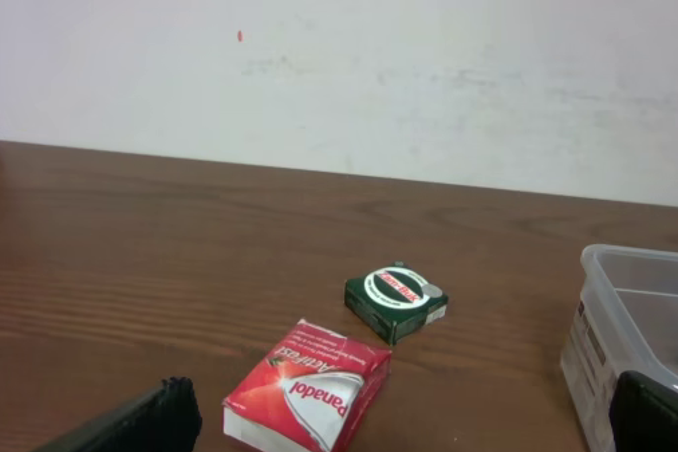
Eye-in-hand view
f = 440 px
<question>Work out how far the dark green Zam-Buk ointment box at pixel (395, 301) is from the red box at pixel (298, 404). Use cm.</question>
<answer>12.4</answer>
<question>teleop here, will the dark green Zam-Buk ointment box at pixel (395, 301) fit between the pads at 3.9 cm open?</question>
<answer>no</answer>
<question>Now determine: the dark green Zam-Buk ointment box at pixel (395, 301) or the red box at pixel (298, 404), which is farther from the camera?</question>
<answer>dark green Zam-Buk ointment box</answer>
